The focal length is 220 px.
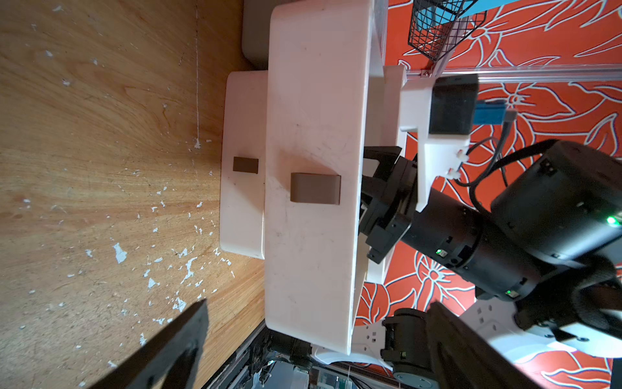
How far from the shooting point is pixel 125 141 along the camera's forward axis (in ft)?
0.673

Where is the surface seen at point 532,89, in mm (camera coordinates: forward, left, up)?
(679, -686, 289)

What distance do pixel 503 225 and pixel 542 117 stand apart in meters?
0.773

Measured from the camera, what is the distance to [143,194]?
0.225 metres

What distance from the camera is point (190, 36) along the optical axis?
259 mm

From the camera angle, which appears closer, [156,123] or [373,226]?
[373,226]

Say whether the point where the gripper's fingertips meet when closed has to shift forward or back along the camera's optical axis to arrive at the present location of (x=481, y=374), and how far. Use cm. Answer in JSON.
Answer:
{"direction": "back", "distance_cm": 3.5}

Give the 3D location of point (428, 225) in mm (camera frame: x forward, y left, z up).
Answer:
(200, -105, -32)

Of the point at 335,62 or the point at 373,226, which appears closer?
the point at 335,62

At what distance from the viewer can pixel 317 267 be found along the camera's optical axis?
0.172 metres

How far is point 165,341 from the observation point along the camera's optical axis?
0.073 m

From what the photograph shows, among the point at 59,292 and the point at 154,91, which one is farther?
the point at 154,91

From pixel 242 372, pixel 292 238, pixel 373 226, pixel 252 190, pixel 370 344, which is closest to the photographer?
pixel 292 238

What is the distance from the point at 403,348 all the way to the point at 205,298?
33.4cm

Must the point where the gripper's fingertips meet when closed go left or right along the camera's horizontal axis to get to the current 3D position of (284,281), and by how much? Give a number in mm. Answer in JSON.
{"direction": "left", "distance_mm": 24}

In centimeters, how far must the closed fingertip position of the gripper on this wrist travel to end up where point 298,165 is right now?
10.0

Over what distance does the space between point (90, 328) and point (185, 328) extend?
199mm

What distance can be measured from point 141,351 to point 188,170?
0.242 m

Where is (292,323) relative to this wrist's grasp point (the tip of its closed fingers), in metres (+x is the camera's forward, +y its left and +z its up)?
(0.088, 0.018, -0.056)

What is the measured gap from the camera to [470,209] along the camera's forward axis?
0.204 meters

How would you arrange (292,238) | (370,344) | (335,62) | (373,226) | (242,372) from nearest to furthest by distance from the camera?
(335,62) < (292,238) < (373,226) < (370,344) < (242,372)

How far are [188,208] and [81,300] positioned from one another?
12.2 cm

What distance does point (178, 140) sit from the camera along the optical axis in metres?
0.258

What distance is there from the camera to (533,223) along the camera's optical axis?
0.162m

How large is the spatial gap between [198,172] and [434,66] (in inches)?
28.89

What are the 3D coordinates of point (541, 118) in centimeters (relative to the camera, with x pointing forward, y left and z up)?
(67.0, -70.4, 20.3)

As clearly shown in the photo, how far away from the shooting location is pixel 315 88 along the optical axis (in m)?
0.160
